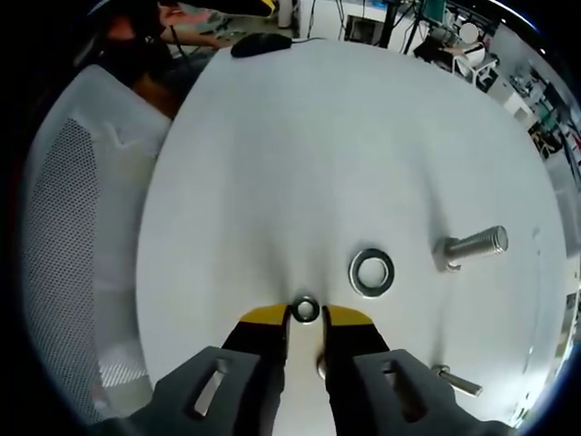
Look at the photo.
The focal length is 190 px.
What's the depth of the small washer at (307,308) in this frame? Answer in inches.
approx. 4.8 inches
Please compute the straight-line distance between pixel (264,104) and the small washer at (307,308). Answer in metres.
approx. 0.202 metres
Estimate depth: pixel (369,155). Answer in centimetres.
approx. 15.9 centimetres
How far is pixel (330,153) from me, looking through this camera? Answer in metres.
approx. 0.159 metres
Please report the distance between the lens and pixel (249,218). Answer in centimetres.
approx. 14.1 centimetres
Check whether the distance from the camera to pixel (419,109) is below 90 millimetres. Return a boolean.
false
